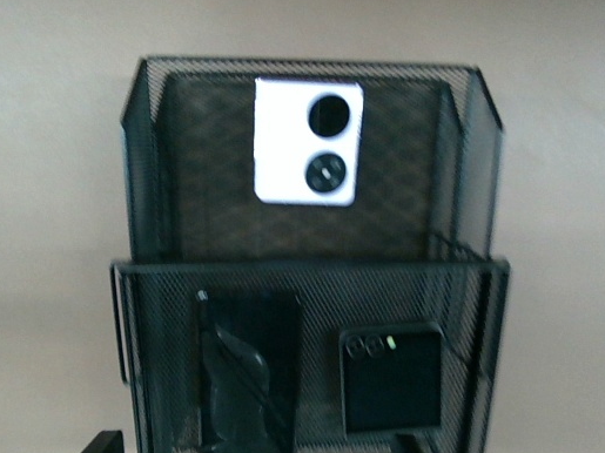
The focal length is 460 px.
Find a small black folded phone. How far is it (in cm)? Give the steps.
Position in the image: (390, 378)
Edges: (341, 380), (442, 376)
Size in pixels = √((442 − 341)² + (380 − 376)²) = 101 px
Actual size ≈ 7.1 cm
Distance from the camera = focal length × actual size ÷ size in pixels = 460 × 7.1 ÷ 101 = 32.3 cm
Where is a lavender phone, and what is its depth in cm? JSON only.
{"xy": [309, 141], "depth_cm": 32.5}
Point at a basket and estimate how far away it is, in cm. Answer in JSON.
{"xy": [136, 337], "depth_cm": 30.6}
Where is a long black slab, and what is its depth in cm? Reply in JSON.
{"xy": [248, 390], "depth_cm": 32.3}
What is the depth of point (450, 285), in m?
0.338
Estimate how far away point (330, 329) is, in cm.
32.0
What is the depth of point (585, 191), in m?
0.433
